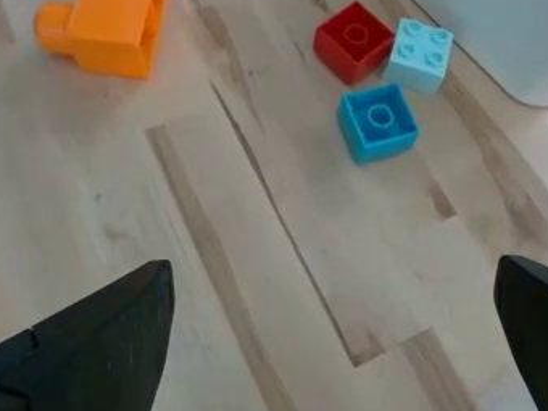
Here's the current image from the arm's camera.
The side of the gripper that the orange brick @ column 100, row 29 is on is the left.
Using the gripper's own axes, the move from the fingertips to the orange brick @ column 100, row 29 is 0.109 meters left, 0.043 meters up and 0.179 meters forward.
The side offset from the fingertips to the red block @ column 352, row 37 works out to 0.020 meters right.
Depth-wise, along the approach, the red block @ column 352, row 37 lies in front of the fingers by 0.211 meters.
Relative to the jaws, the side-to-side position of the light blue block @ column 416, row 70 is 0.054 meters right.
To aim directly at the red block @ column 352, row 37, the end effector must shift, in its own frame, up.
